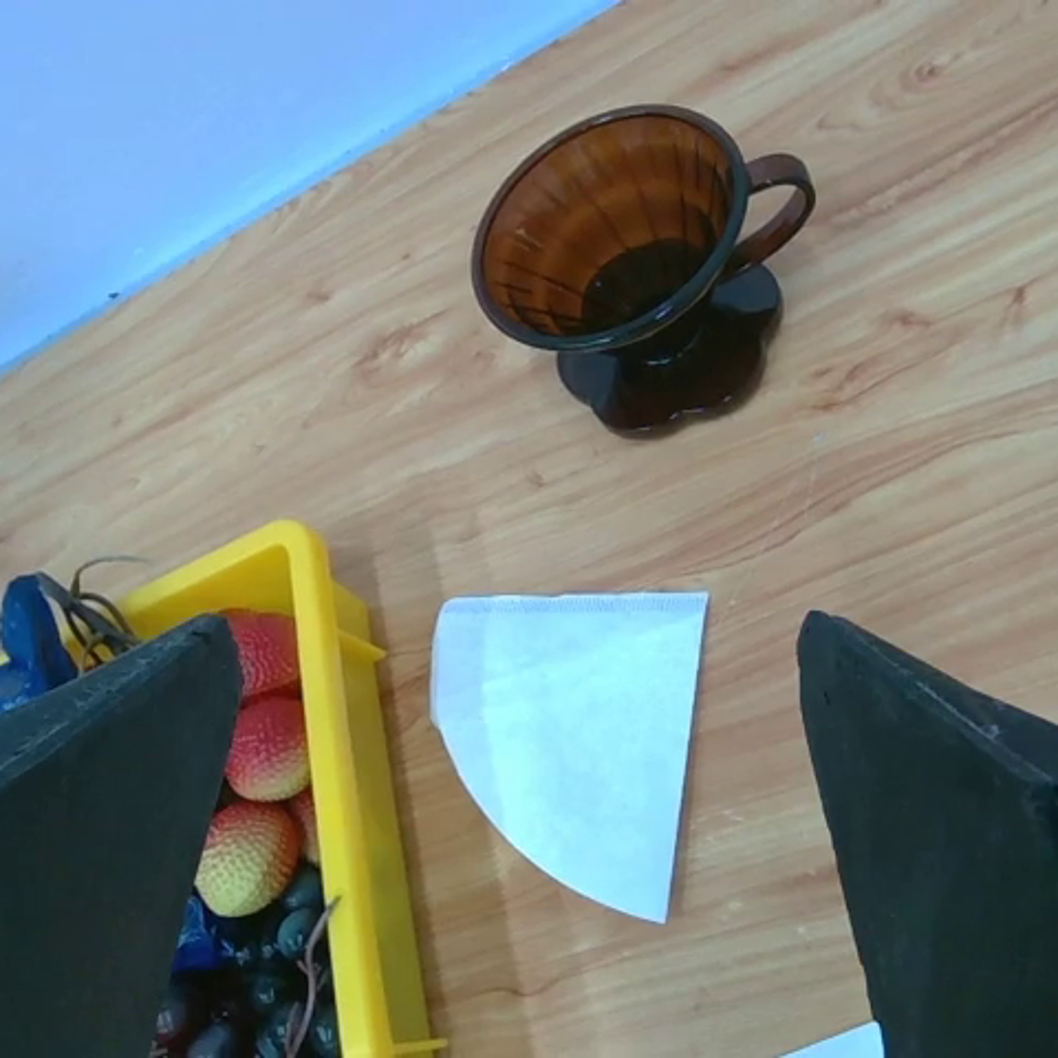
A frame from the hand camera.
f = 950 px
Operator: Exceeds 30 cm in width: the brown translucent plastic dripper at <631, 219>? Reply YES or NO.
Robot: NO.
